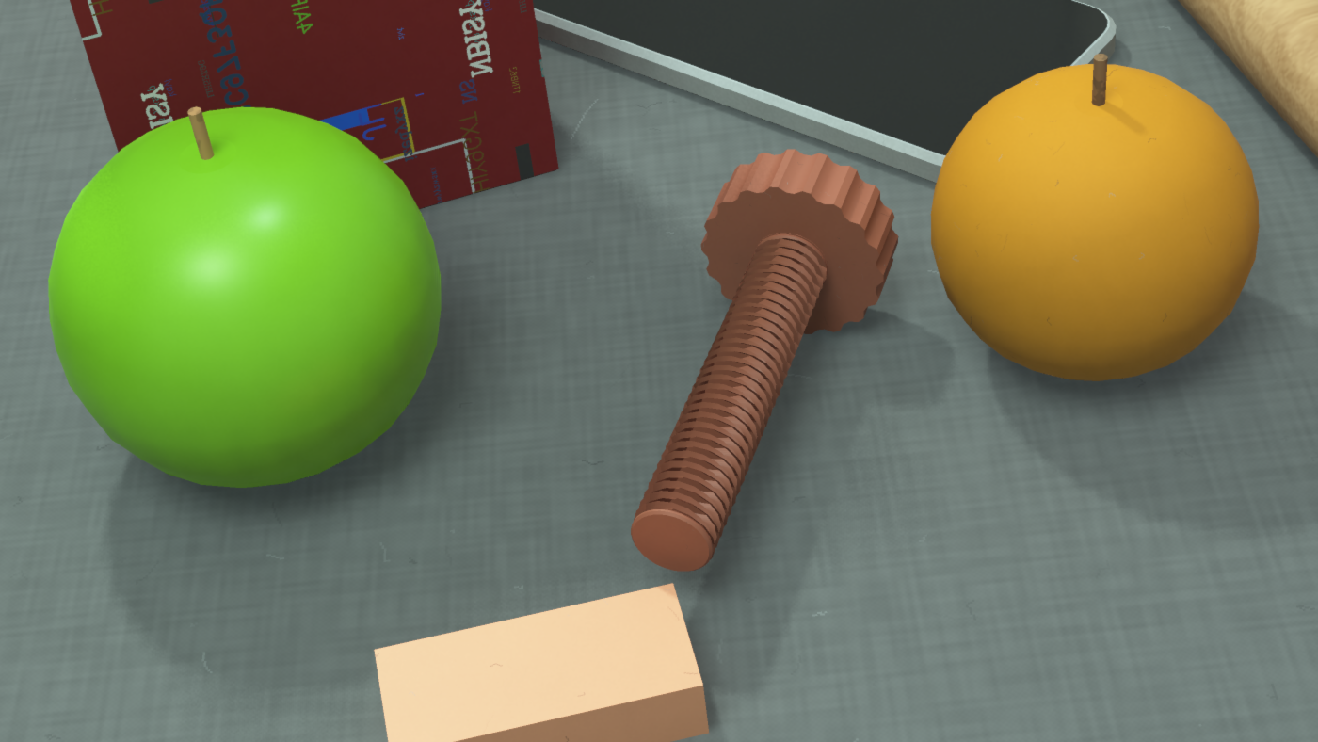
closer: the spot at x=55, y=463 or the block located at x=551, y=677 = block located at x=551, y=677
closer: the bolt located at x=784, y=281 or the spot at x=1210, y=741 = spot at x=1210, y=741
closer: the spot at x=1096, y=193 or the spot at x=944, y=142 = spot at x=1096, y=193
less depth (the spot at x=462, y=121 vs the spot at x=693, y=715) = spot at x=693, y=715
